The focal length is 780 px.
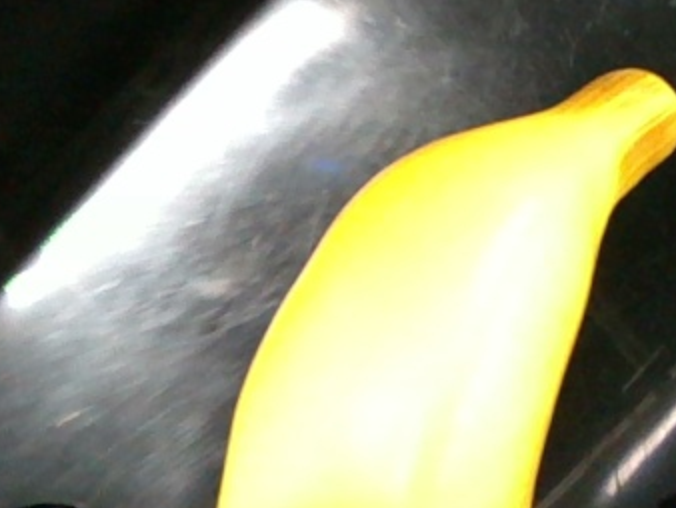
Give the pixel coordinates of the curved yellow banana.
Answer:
(417, 391)

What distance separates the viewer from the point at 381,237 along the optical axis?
118 mm

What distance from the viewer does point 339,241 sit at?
123mm

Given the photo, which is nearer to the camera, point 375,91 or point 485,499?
point 485,499

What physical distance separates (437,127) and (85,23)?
3.59 inches

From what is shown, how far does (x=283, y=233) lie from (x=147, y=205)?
0.118ft

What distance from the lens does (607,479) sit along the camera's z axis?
0.220 meters

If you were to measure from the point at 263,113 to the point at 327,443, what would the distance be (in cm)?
11.7

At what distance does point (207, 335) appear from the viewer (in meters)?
0.214

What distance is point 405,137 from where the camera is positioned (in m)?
0.206

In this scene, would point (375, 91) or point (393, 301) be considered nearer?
point (393, 301)

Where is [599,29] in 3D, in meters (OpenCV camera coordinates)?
(0.071, -0.061, 0.201)

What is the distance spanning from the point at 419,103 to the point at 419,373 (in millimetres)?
114

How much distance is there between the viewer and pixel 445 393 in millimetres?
105

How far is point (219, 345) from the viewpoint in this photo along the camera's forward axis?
0.214 metres

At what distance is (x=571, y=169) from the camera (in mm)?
119

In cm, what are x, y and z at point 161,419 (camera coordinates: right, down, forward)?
(-4.6, 4.3, 21.7)

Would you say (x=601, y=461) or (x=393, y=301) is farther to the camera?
(x=601, y=461)
